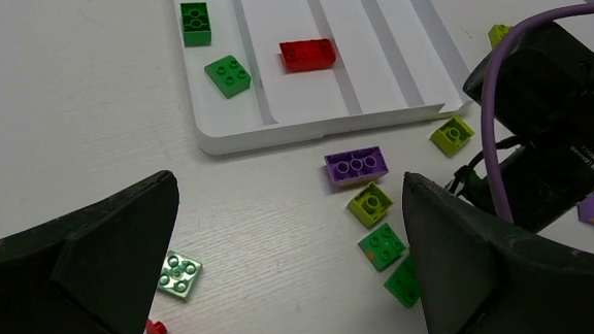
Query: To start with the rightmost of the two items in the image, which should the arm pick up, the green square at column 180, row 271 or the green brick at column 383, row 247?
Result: The green brick
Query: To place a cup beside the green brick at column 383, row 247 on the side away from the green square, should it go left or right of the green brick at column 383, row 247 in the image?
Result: Right
